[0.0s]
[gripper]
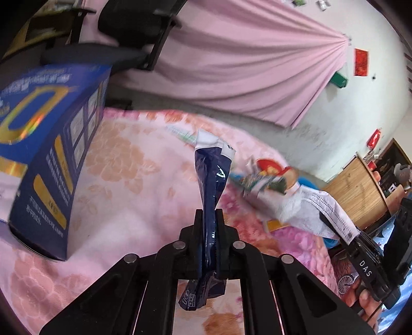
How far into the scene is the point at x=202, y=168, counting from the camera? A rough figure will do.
12 centimeters
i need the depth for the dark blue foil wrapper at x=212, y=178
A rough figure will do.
11 centimeters
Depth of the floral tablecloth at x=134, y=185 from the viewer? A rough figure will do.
18 centimeters
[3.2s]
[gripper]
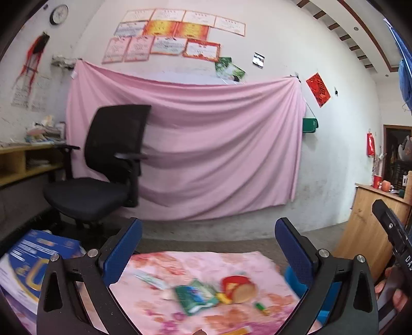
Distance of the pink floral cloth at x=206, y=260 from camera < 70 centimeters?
yes
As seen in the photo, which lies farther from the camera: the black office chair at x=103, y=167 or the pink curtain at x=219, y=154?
the pink curtain
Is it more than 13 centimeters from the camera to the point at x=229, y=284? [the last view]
yes
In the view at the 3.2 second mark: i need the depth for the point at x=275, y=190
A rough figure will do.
118 centimeters
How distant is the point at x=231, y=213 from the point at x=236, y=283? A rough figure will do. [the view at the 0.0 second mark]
10 centimeters
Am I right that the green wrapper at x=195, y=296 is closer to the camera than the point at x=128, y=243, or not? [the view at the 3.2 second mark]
no
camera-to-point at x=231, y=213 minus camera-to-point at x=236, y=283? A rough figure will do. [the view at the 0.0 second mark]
6 centimeters
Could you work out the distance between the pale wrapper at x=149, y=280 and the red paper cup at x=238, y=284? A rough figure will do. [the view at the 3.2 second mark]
17 centimeters
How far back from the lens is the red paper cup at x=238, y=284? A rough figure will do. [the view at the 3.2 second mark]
24 centimeters
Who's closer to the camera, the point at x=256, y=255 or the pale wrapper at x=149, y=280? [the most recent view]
the pale wrapper at x=149, y=280
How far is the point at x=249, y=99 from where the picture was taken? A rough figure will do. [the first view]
103 centimeters
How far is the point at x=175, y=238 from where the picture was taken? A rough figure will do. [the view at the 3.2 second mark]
117 centimeters
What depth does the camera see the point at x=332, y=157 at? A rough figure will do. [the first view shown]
184 centimeters
